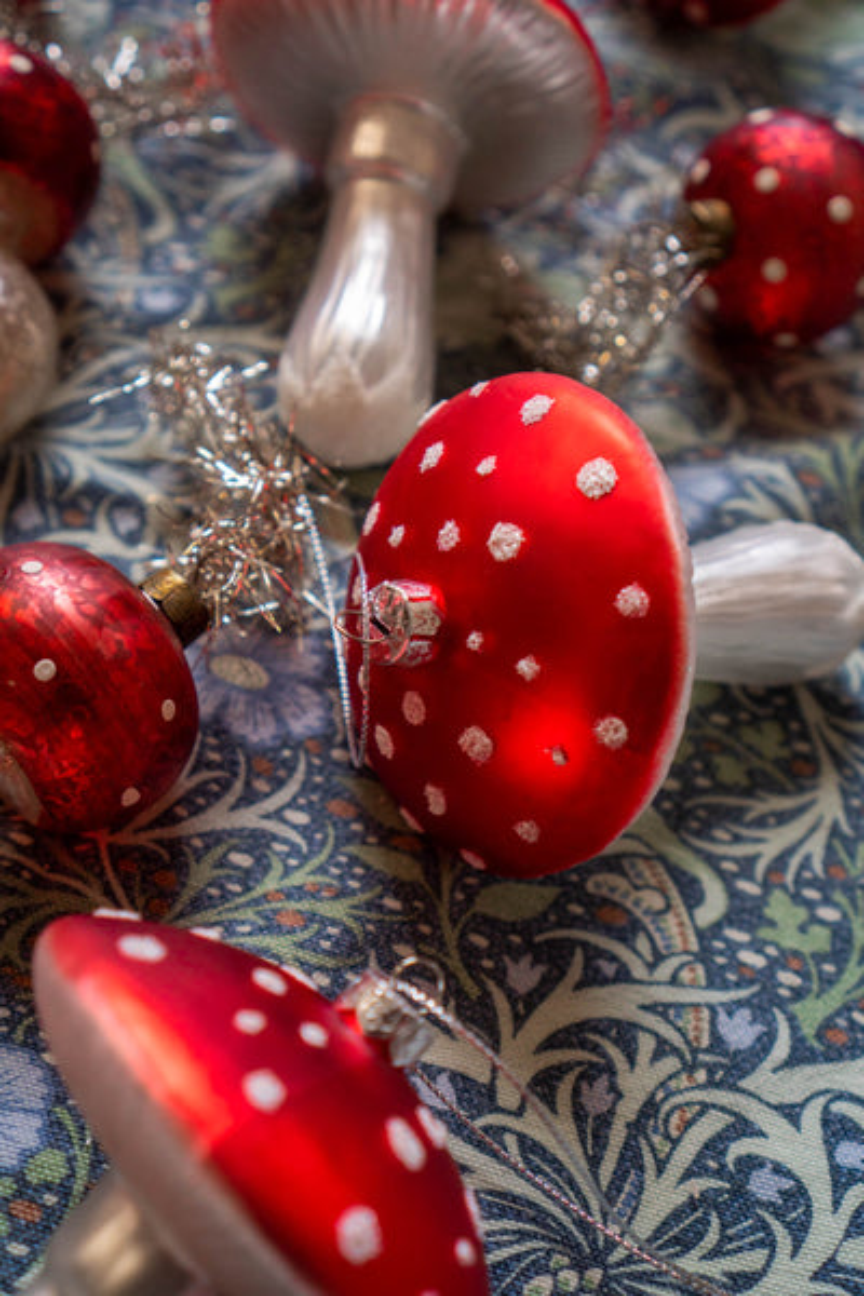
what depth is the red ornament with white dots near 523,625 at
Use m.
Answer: It's 0.249 m away.
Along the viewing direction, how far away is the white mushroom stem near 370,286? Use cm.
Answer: 31.4 cm, roughly.
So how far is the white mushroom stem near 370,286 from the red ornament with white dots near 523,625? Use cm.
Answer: 9.2 cm
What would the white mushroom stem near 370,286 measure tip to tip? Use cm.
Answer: Around 6.5 cm long.
